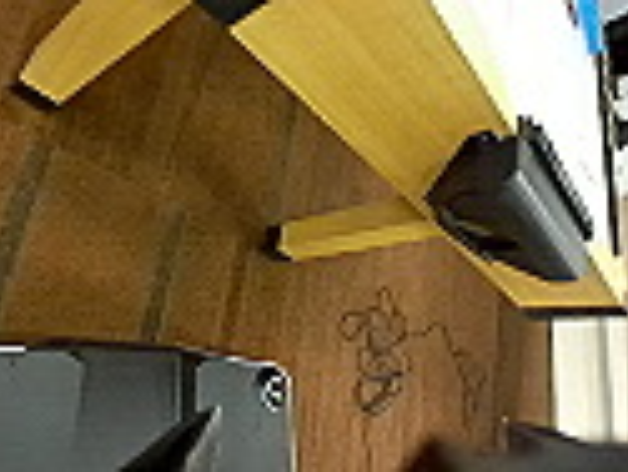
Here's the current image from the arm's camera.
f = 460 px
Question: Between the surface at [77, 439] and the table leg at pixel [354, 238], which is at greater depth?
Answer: The table leg at pixel [354, 238].

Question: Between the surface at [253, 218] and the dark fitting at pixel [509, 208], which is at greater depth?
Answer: The surface at [253, 218].

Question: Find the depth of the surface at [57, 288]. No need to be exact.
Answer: 33 inches.

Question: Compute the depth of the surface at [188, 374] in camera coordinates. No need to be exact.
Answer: 30 inches.

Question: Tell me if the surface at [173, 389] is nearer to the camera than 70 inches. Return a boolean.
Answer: True

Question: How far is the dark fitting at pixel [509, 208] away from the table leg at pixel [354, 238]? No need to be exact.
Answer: 27 inches.

